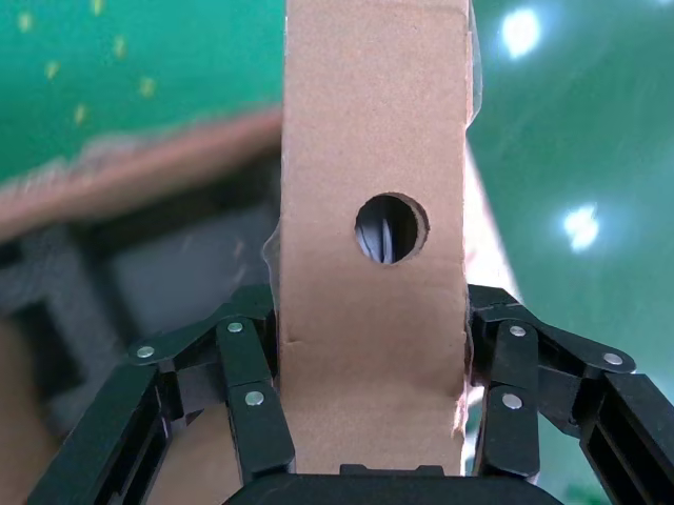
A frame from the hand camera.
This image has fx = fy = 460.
The spot at (52, 52) appears at a camera distance of 51 centimetres.
The spot at (483, 101) has a depth from the camera of 66 centimetres.
Looking through the camera, the spot at (666, 249) is about 75 centimetres away.
